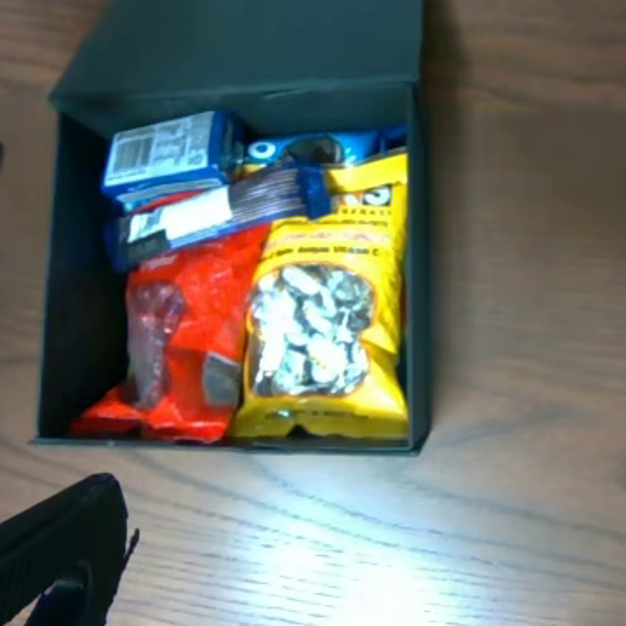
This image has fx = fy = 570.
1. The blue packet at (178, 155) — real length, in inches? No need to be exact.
3 in
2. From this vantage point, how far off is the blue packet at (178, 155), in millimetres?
298 mm
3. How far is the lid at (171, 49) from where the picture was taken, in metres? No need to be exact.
0.30 m
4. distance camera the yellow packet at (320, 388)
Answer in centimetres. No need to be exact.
30 cm
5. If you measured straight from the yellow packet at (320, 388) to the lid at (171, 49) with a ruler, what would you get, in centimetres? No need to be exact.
20 cm
